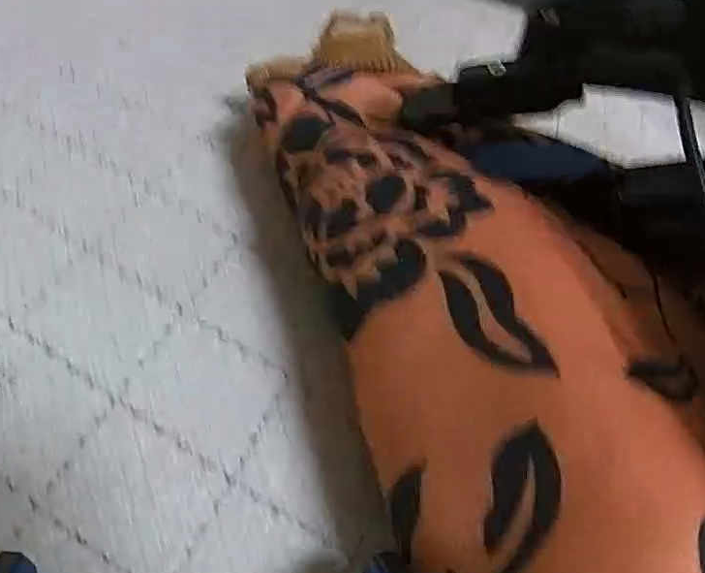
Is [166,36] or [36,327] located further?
[166,36]

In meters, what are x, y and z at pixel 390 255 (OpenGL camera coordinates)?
(0.010, 0.008, -0.159)

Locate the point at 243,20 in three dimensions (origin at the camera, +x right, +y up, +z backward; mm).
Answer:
(-48, 140, -288)

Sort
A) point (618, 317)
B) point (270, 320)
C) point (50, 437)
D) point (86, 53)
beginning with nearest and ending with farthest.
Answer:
point (50, 437) → point (618, 317) → point (270, 320) → point (86, 53)

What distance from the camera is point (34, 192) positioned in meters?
0.171

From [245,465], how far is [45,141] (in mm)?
135

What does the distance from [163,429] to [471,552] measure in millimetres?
79

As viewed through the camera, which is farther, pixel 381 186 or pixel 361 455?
pixel 381 186

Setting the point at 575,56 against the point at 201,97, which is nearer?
the point at 575,56

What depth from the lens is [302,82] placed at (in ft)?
0.718

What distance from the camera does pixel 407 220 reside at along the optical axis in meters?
0.166

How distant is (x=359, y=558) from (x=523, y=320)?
2.74 inches

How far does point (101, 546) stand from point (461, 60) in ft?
1.070

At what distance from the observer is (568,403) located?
123 millimetres

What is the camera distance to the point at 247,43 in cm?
27.2

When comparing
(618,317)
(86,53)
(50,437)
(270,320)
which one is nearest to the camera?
(50,437)

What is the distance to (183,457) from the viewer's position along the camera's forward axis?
0.135 meters

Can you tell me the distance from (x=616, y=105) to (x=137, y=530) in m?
0.429

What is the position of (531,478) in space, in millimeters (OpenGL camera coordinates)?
(38, -36, -114)

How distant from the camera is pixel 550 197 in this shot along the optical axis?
0.190m

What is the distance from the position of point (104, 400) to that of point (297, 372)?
53mm

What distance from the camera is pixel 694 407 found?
128mm

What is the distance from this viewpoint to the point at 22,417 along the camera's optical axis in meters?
0.126
